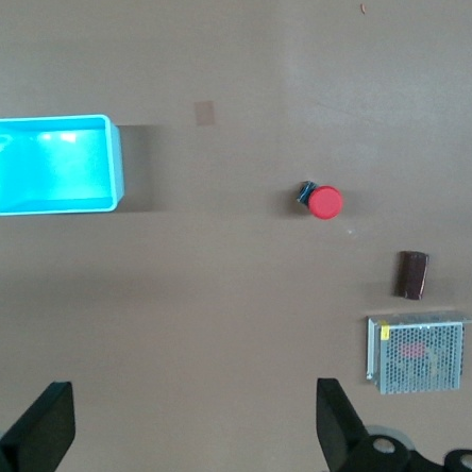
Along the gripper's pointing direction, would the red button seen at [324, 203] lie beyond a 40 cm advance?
No

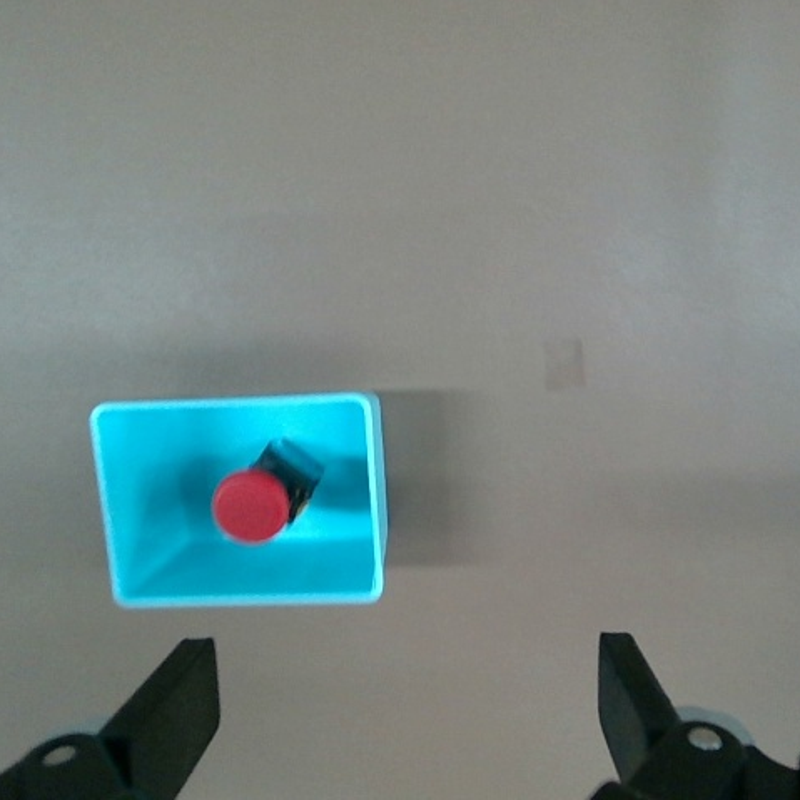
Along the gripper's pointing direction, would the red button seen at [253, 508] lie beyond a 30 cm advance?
No

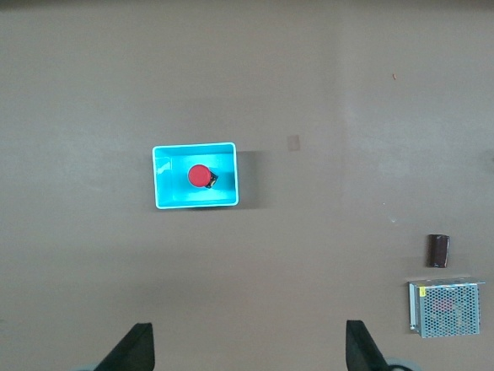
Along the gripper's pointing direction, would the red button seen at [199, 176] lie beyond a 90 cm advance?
No

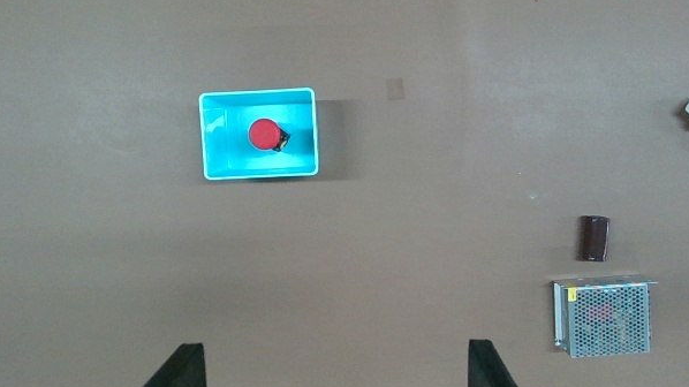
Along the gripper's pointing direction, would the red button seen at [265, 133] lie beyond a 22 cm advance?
Yes

